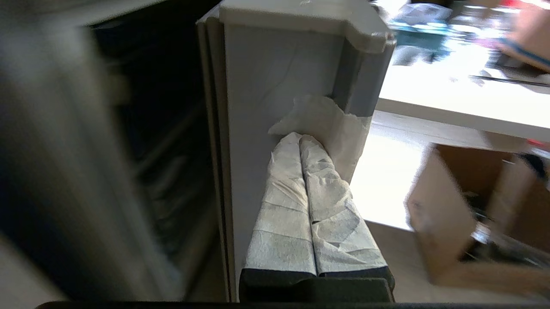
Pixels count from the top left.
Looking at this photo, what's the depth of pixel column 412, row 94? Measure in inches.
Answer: around 27.9 in
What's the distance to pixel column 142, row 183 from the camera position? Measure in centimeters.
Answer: around 34.5 cm
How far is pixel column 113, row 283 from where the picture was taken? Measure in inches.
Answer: around 12.5 in
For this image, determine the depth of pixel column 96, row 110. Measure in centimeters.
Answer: around 25.5 cm
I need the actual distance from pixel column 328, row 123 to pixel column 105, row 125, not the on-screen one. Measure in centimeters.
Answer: around 21.7 cm
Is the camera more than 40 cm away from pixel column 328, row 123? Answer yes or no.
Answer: no
